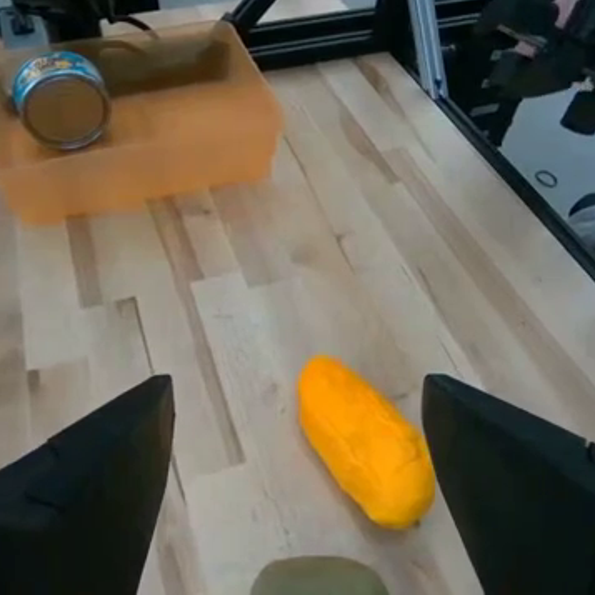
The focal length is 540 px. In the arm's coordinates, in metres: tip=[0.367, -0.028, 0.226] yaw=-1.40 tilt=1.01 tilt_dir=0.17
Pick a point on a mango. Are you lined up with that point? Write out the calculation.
Mango: pixel (370, 444)
Going straight down, the gripper lands: below the image
Error right in the image ≈ 0.056 m
Error up in the image ≈ 0.072 m
Image right, in the arm's axes = (cos(yaw), sin(yaw)) = (cos(-1.40), sin(-1.40)) = (0.170, -0.985)
Image up, in the arm's axes = (-sin(yaw), cos(yaw)) = (0.985, 0.170)
Move = error right * image right + error up * image up = 0.056 * (0.170, -0.985) + 0.072 * (0.985, 0.170) = (0.080, -0.043) m
New position = tip + move = (0.367, -0.028) + (0.080, -0.043) = (0.447, -0.071) m
Length of the move = sqrt(0.080^2 + (-0.043)^2) = 0.091 m
Lined up (within 0.02 m)? 0.091 >= 0.02, so no
